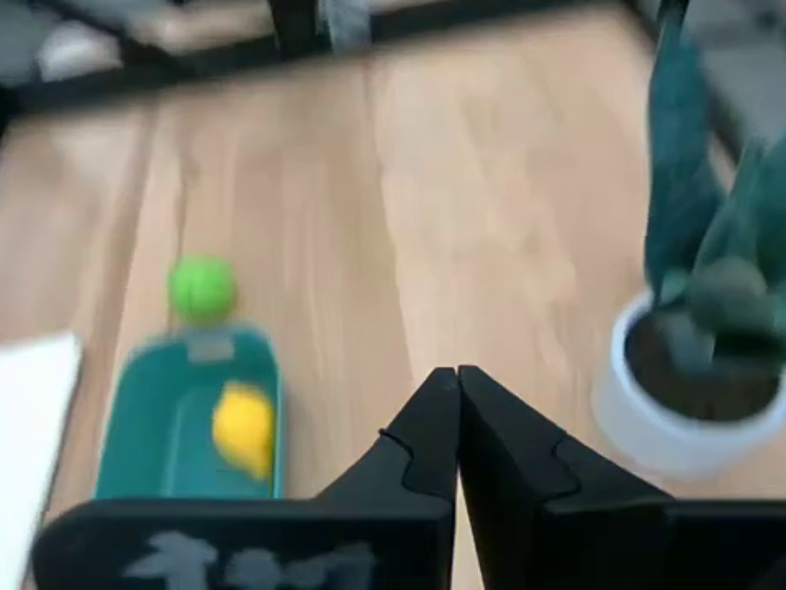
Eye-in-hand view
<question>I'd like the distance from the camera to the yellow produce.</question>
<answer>~33.3 cm</answer>
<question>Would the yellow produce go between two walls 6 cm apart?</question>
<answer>Yes</answer>
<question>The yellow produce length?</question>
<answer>~5.5 cm</answer>
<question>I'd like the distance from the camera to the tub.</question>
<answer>~36.6 cm</answer>
